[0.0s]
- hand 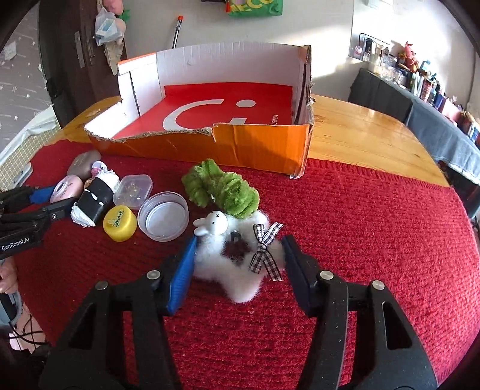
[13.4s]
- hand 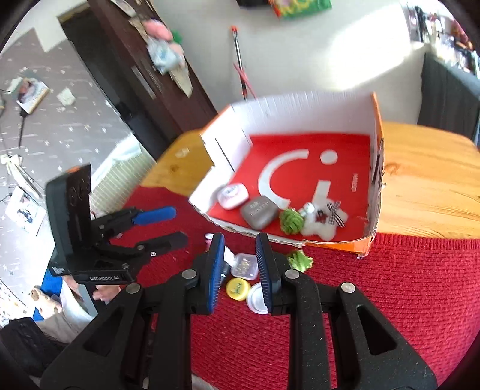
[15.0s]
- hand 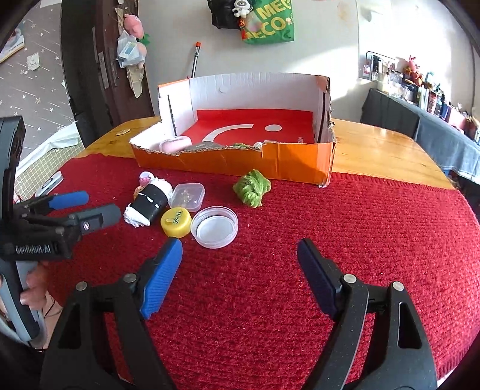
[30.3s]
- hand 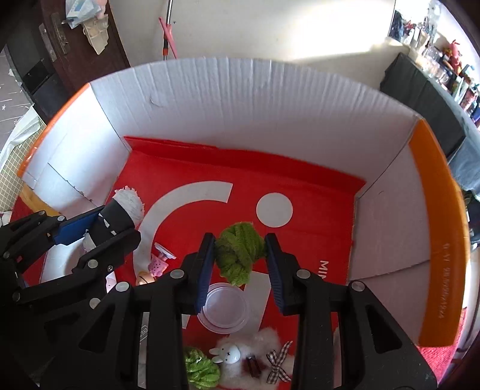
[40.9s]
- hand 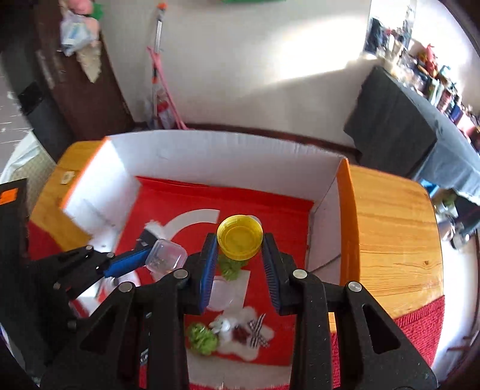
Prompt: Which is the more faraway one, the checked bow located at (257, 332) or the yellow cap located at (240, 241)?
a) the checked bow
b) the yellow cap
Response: a)

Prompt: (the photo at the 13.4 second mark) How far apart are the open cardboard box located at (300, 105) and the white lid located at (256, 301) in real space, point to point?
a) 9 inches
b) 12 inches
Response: b)

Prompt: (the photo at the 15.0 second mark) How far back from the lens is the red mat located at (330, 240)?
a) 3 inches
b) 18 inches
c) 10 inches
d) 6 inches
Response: d)

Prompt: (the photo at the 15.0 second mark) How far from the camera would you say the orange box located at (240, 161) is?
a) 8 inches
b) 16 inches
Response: a)

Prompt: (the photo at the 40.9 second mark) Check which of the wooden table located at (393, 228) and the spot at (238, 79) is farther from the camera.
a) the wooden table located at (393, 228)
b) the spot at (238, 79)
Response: b)

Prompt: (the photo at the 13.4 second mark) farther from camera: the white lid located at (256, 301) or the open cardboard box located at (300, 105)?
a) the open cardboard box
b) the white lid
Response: a)

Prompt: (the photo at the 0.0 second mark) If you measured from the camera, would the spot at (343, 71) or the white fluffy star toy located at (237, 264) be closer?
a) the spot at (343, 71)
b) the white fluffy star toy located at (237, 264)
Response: b)

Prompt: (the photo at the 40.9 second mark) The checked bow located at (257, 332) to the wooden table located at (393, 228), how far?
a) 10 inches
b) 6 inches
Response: a)

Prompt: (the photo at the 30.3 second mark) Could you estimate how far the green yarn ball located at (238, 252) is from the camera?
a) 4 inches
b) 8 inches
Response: a)

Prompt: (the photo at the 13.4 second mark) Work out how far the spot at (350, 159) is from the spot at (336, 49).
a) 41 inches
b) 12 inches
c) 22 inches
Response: a)

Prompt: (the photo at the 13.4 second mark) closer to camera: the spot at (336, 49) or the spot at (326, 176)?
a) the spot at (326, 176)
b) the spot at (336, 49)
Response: a)

